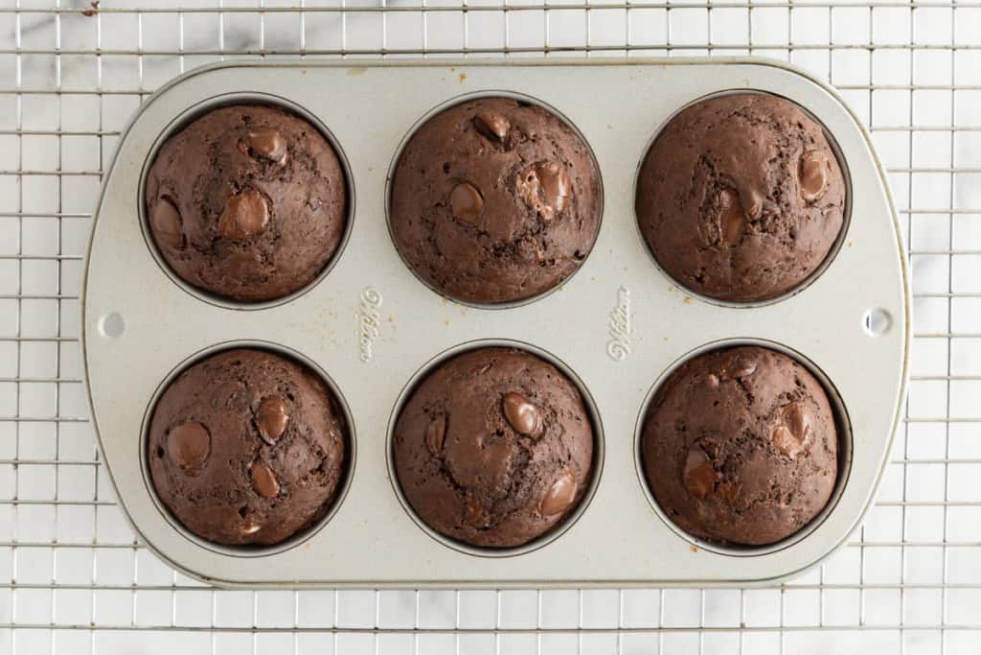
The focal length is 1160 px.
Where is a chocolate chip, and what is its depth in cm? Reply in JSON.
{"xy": [544, 189], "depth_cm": 37.9}
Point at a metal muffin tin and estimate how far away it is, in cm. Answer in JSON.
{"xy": [558, 323], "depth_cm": 39.5}
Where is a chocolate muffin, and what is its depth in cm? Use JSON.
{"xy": [495, 201], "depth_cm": 37.6}
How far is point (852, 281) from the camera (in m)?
0.393
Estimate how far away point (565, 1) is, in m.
0.447
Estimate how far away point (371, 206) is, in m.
0.394
